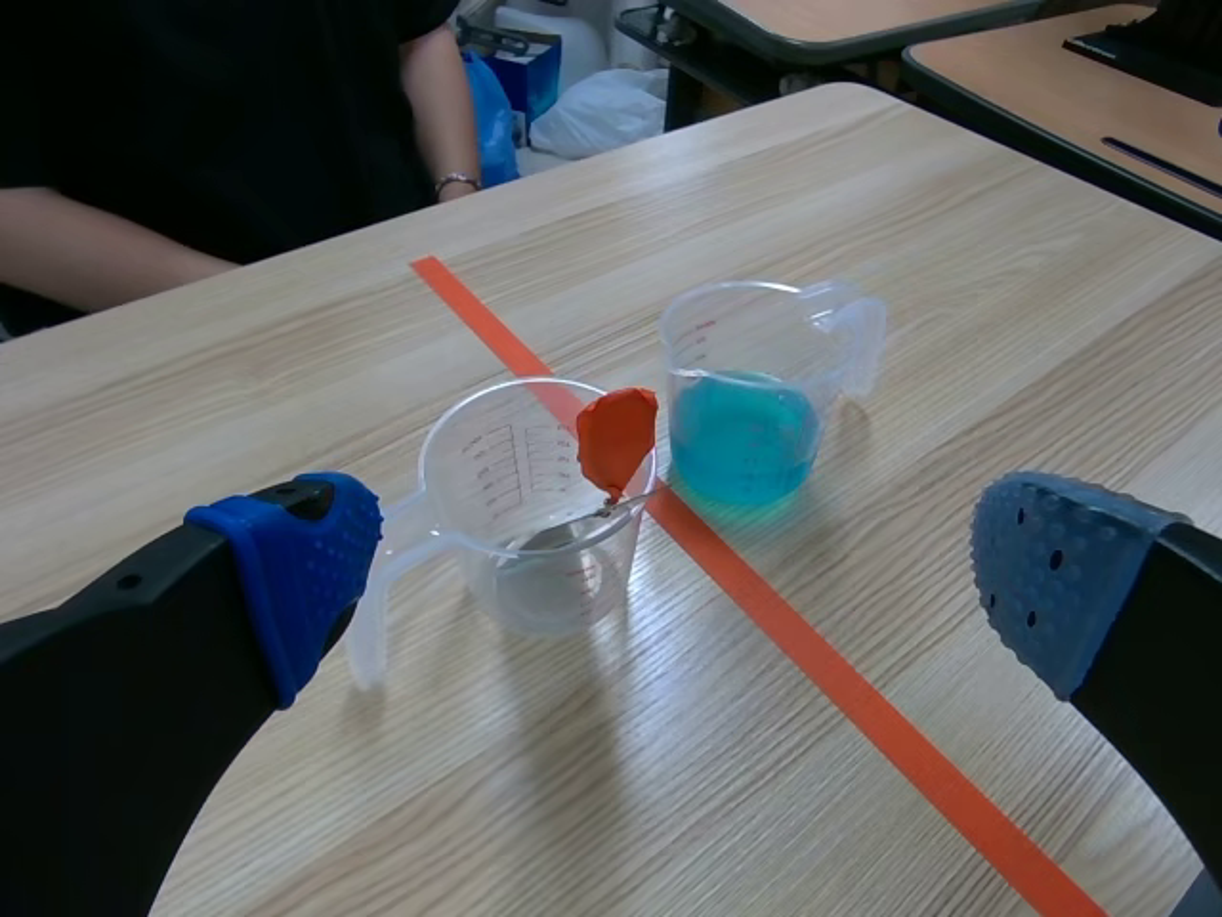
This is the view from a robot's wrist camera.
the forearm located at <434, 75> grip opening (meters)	0.06
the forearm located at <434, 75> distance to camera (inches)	32
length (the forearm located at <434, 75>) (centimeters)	15
